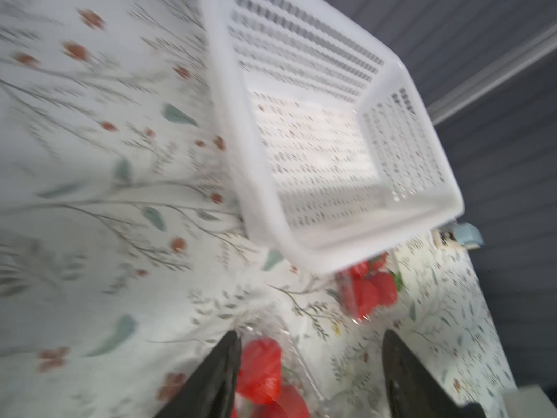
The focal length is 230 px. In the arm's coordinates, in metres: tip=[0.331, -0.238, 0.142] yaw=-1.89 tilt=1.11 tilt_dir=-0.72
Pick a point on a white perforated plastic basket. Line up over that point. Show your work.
White perforated plastic basket: pixel (343, 176)
Going straight down, the gripper lands at: (209, 343)
Error right in the picture ~ 0.155 m
Error up in the picture ~ 0.211 m
Picture right, in the arm's axes = (cos(yaw), sin(yaw)) = (cos(-1.89), sin(-1.89)) = (-0.314, -0.949)
Picture up, in the arm's axes = (-sin(yaw), cos(yaw)) = (0.949, -0.314)
Move = error right * picture right + error up * picture up = 0.155 * (-0.314, -0.949) + 0.211 * (0.949, -0.314) = (0.152, -0.213) m
Target = tip + move = (0.331, -0.238) + (0.152, -0.213) = (0.483, -0.451) m
Distance to move = sqrt(0.152**2 + (-0.213)**2) = 0.262 m
Lined up before moving (within 0.02 m)? 0.262 >= 0.02, so no
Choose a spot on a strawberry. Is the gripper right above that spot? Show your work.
Strawberry: pixel (382, 280)
Going straight down, the gripper lands at: (209, 343)
Error right in the picture ~ 0.179 m
Error up in the picture ~ 0.062 m
Picture right, in the arm's axes = (cos(yaw), sin(yaw)) = (cos(-1.89), sin(-1.89)) = (-0.314, -0.949)
Picture up, in the arm's axes = (-sin(yaw), cos(yaw)) = (0.949, -0.314)
Move = error right * picture right + error up * picture up = 0.179 * (-0.314, -0.949) + 0.062 * (0.949, -0.314) = (0.003, -0.189) m
Target = tip + move = (0.331, -0.238) + (0.003, -0.189) = (0.334, -0.427) m
Distance to move = sqrt(0.003**2 + (-0.189)**2) = 0.189 m
Lined up (within 0.02 m)? 0.189 >= 0.02, so no
